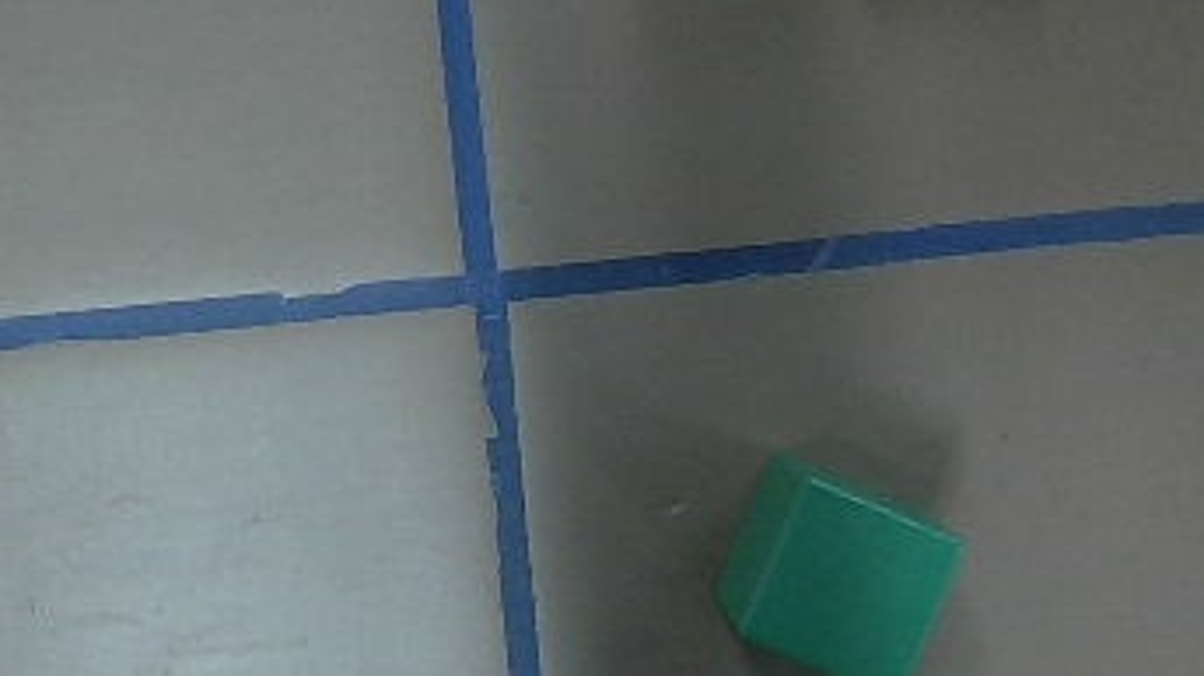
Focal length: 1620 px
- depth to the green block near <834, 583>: 46 centimetres
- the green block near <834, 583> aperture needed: 6 centimetres
